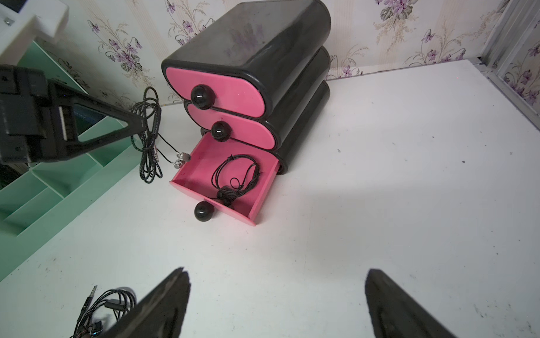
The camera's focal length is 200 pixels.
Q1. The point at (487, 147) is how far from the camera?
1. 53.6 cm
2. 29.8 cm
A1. 2.

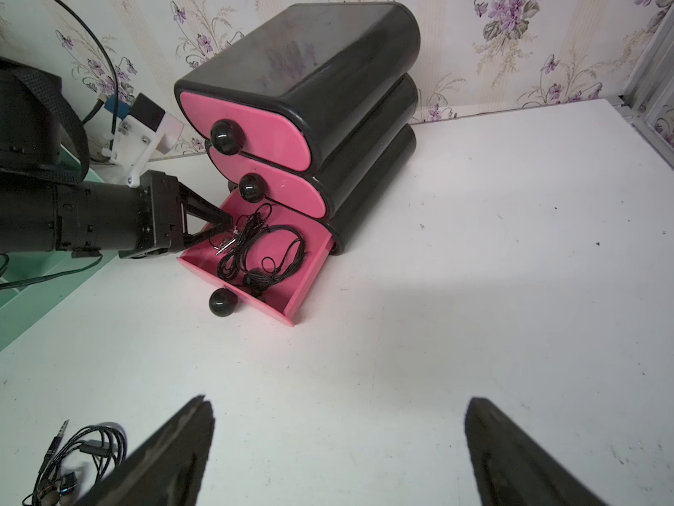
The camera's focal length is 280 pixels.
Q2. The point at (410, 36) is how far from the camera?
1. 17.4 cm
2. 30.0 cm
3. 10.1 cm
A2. 2.

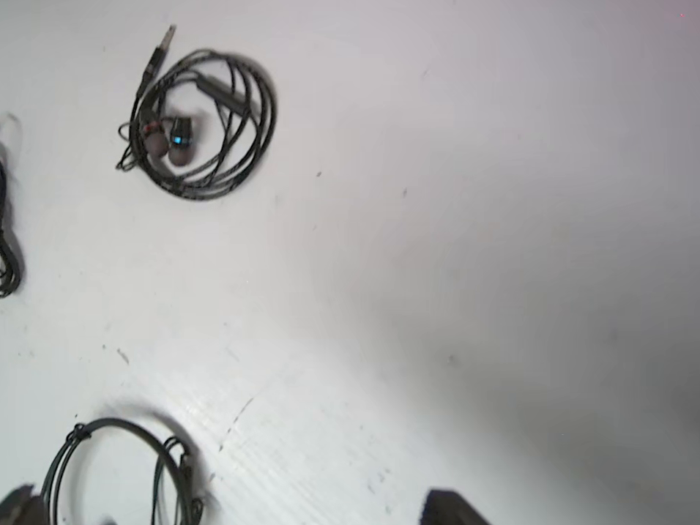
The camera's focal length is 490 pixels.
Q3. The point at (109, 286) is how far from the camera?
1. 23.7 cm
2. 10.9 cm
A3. 1.

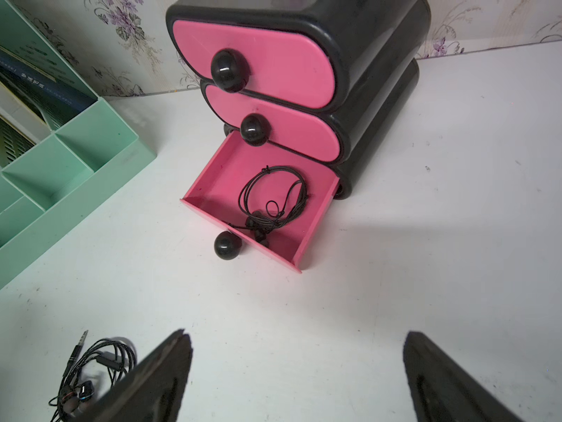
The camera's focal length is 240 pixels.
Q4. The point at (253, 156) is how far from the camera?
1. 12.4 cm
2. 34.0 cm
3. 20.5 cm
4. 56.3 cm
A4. 2.

